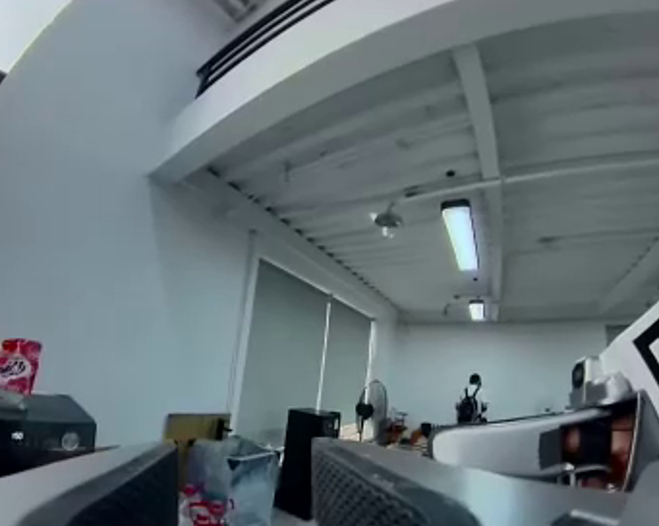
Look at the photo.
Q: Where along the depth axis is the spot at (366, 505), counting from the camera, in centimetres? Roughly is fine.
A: 6 centimetres
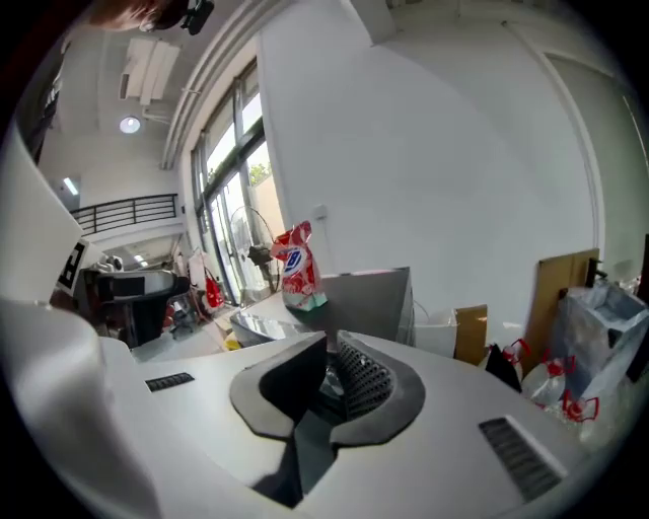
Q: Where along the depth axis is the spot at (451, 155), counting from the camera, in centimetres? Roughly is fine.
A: 59 centimetres
